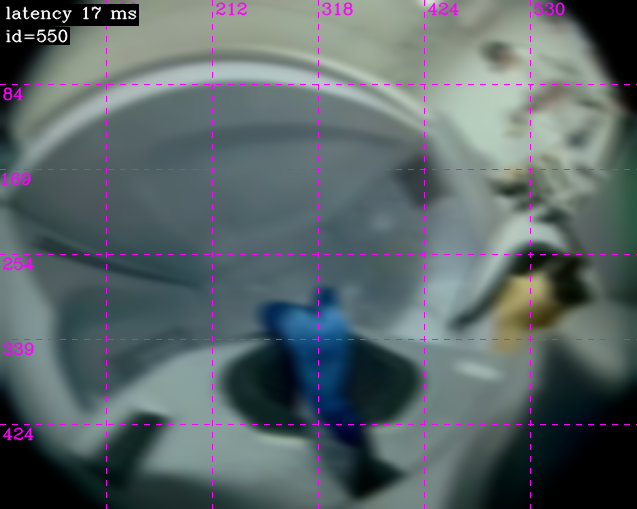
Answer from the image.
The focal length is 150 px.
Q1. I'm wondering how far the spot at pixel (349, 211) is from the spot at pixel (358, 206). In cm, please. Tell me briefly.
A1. About 2 cm, straight-line.

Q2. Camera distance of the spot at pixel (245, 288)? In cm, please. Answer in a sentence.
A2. That's 26 cm.

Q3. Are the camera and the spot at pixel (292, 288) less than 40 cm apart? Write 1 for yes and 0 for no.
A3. 1

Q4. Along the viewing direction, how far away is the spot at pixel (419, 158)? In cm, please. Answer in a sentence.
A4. It's 14 cm away.

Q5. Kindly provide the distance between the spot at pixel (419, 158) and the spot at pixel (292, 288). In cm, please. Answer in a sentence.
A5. I'd say 29 cm.

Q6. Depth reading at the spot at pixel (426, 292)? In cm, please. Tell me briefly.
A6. 18 cm, roughly.

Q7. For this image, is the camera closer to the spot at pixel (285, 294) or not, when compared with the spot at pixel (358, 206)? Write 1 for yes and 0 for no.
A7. 0

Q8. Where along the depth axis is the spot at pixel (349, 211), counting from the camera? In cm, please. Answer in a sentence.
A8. Its depth is about 27 cm.

